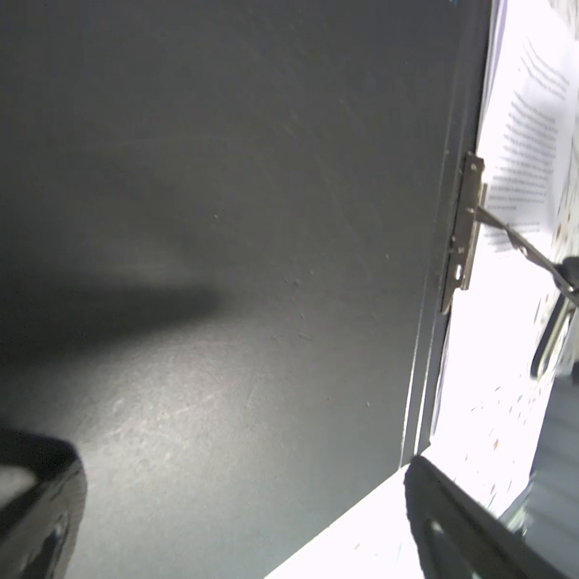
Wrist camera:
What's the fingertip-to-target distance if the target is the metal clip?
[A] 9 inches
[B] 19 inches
A
